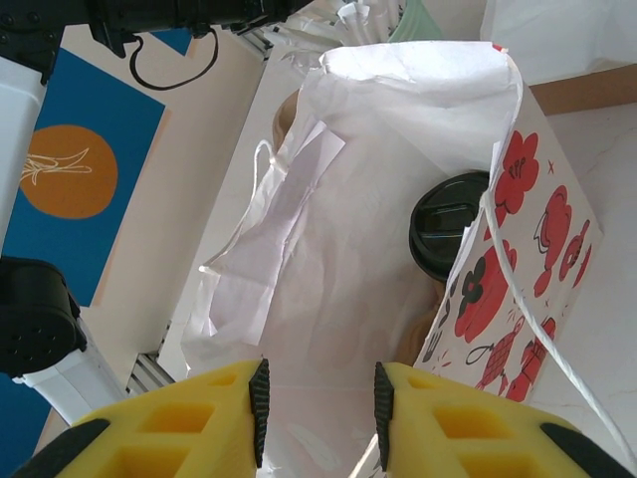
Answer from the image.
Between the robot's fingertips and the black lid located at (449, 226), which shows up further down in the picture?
The robot's fingertips.
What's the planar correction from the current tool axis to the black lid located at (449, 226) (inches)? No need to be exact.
Right 4in and down 2in.
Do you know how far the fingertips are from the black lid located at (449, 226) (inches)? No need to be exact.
9in.
